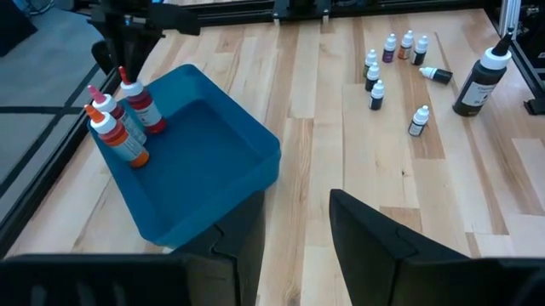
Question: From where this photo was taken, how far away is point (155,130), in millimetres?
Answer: 448 millimetres.

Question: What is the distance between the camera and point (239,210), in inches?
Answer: 3.4 inches.

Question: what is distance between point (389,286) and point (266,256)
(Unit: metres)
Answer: 0.277 metres.

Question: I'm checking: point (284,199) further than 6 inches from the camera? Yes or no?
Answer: Yes.

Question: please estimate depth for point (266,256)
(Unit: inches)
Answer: 12.7 inches.

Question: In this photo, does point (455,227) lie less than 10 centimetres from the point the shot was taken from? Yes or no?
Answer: No.

